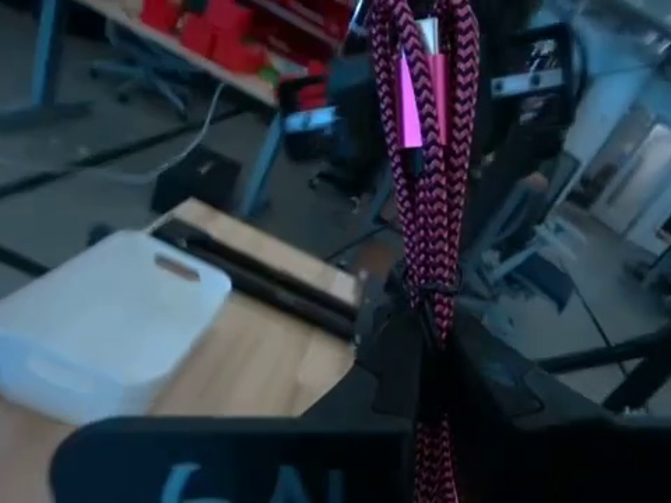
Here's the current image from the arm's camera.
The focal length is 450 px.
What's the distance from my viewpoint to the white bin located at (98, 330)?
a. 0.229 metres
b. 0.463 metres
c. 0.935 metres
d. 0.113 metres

b

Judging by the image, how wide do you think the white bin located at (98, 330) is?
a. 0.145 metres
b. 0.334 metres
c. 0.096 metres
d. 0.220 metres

a

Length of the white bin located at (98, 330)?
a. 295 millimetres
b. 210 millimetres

b

